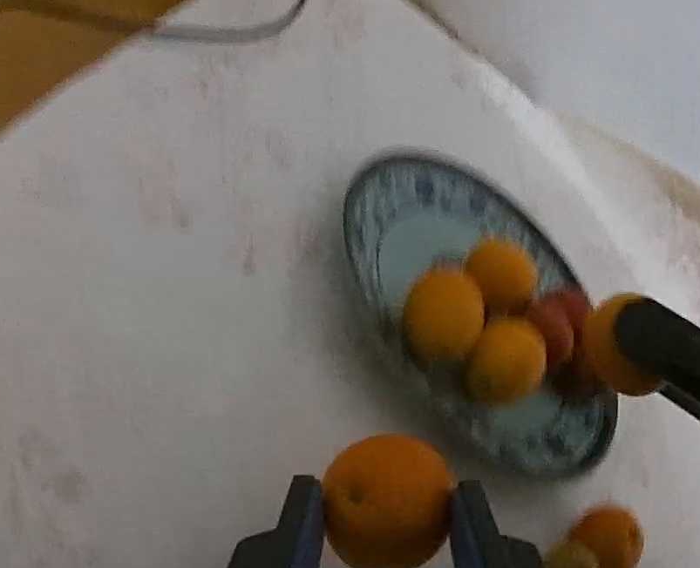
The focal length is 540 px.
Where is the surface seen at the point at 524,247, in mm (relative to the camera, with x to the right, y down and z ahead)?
(102, -23, 303)

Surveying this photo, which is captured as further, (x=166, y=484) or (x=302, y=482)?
(x=166, y=484)

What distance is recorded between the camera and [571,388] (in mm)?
244

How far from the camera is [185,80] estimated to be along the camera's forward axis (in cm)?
23.3

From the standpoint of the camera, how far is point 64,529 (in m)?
0.111

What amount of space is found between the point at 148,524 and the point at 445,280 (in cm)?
13.4

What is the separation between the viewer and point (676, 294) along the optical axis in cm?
44.3

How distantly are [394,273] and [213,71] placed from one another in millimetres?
137

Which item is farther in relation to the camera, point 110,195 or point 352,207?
point 352,207

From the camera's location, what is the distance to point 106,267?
16.1cm

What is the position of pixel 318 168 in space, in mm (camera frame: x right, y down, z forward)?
(-15, -55, 249)

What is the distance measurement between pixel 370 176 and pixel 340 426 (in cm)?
11.5

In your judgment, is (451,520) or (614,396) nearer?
(451,520)

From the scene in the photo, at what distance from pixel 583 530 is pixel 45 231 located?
0.239m

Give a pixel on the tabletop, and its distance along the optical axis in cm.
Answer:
(72,389), 13.4 cm

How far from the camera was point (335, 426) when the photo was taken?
0.574 feet

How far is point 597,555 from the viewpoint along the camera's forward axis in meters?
0.186

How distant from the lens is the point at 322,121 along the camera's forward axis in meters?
0.275
